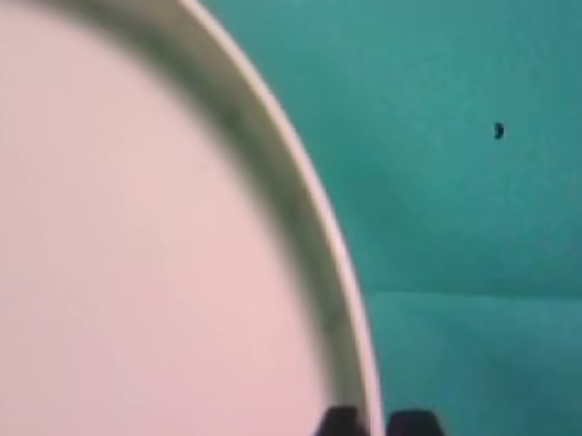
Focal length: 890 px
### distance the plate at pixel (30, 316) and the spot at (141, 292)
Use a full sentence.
The distance of the plate at pixel (30, 316) from the spot at (141, 292) is about 1.7 cm.

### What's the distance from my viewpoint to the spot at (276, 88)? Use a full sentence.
The distance from the camera to the spot at (276, 88) is 25.7 cm.

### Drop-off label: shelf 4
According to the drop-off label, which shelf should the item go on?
Shelf 4

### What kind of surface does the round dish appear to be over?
It appears to be over a plain teal surface with a faint crease or seam across it.

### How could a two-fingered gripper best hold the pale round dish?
Pinch its rim gently and keep it level

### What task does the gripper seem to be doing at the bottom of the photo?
Gripping the dish's rim

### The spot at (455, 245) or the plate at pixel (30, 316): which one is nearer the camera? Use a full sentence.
Between the spot at (455, 245) and the plate at pixel (30, 316), the one more in the foreground is the plate at pixel (30, 316).

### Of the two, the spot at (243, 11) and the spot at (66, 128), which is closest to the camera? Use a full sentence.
Comparing the spot at (243, 11) with the spot at (66, 128), the nearer to the camera is the spot at (66, 128).

